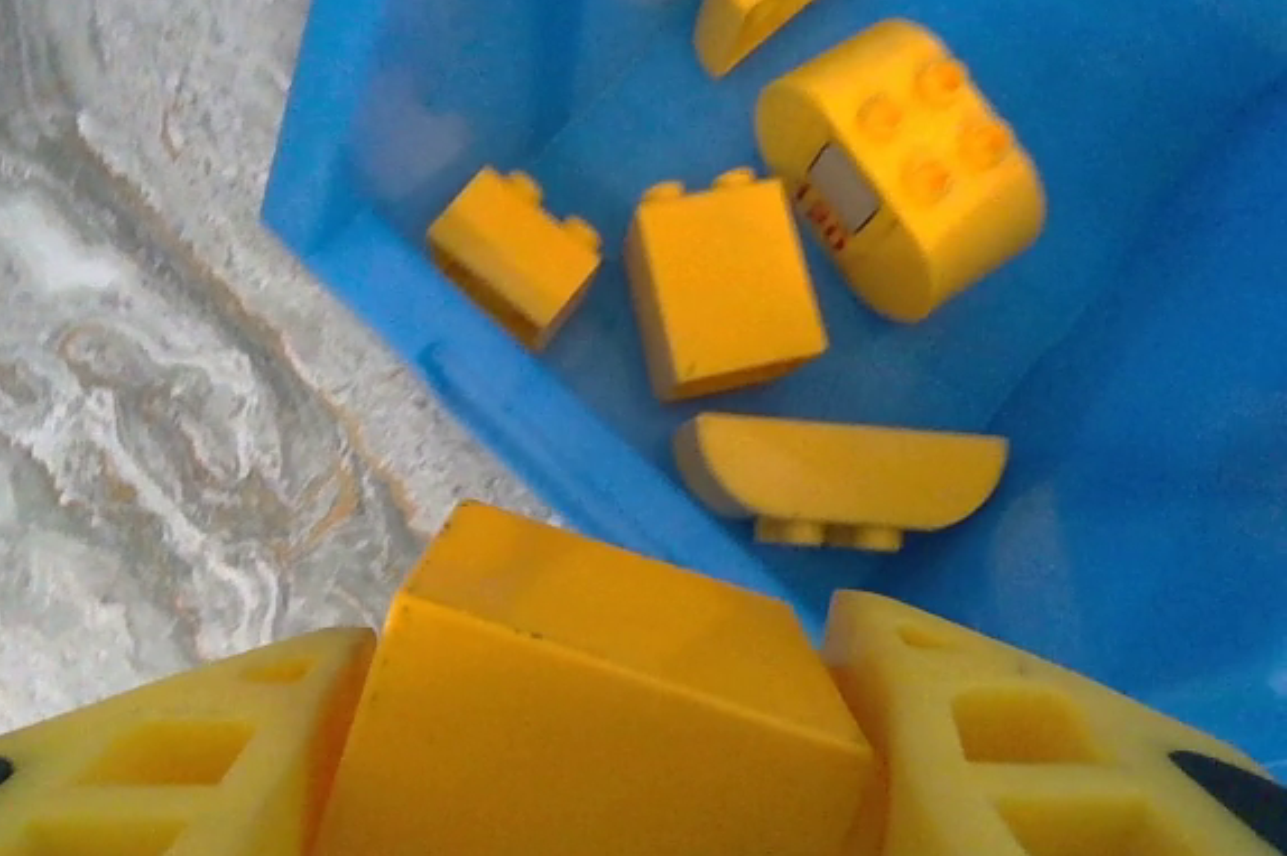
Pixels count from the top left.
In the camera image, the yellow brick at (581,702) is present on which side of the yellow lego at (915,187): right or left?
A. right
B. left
B. left

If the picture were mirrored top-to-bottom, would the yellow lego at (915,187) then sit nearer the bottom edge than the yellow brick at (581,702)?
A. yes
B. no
A. yes

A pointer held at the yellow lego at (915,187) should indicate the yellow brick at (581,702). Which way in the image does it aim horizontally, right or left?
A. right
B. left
B. left

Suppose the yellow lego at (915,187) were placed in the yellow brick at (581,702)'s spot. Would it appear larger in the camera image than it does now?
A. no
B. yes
B. yes

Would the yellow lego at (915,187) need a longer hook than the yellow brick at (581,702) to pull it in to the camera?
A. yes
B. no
A. yes

